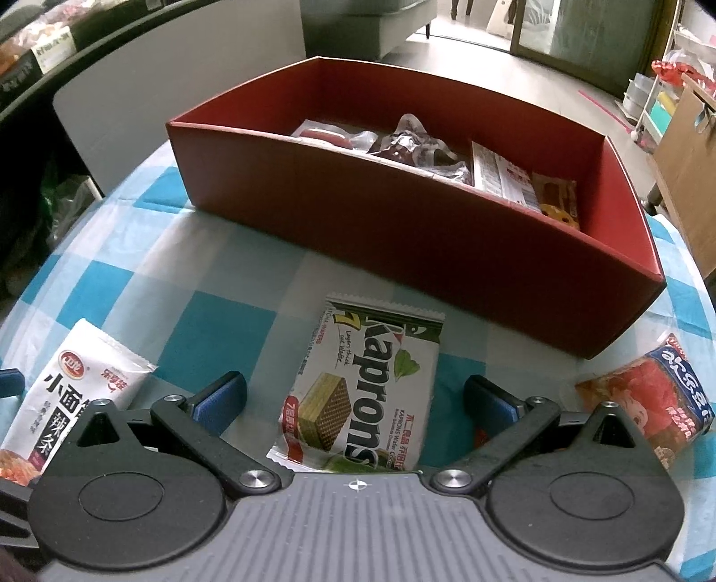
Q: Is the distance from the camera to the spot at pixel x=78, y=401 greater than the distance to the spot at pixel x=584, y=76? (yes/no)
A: no
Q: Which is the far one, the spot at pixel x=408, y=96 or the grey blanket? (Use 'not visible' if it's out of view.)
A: not visible
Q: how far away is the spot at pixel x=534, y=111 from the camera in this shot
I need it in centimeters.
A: 21.1 cm
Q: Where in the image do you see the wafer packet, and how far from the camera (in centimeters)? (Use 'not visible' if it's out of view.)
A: x=367, y=389, 13.8 cm
